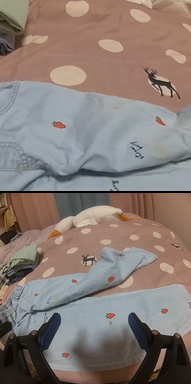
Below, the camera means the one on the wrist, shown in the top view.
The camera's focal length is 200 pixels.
From the viewpoint of this photo, point 137,13 is 60.1 cm away.
Comparing the polka-dot bedspread at 113,28 and point 89,172, the more distant object is the polka-dot bedspread at 113,28.
Looking through the camera, point 168,15 is about 65.2 cm away.
